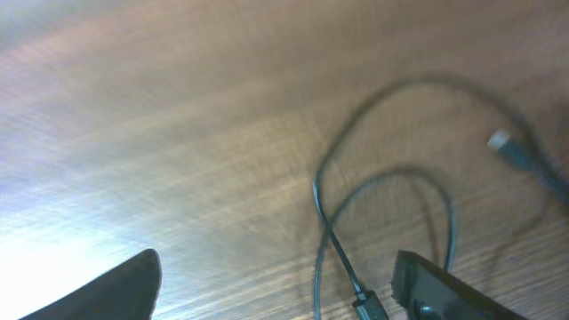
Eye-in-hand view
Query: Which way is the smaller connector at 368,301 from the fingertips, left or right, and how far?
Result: right 0.048 m
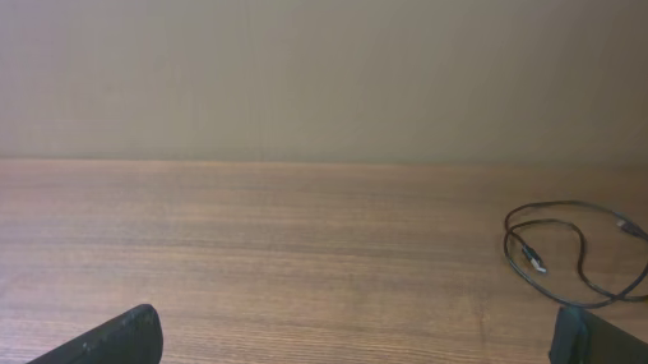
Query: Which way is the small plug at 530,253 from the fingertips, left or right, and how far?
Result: right 0.168 m
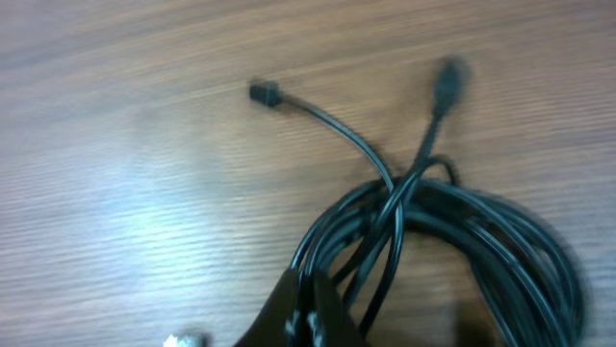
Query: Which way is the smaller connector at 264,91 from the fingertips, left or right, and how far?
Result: left 0.020 m
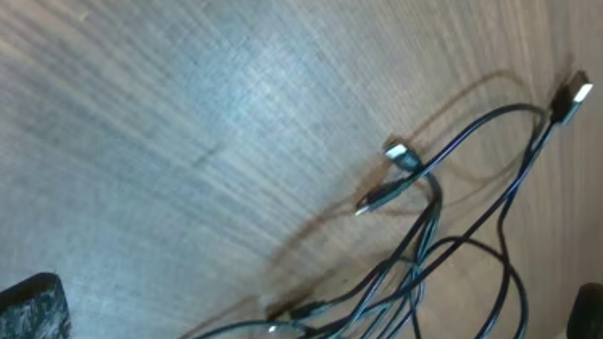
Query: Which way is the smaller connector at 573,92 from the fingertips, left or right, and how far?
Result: right 0.139 m
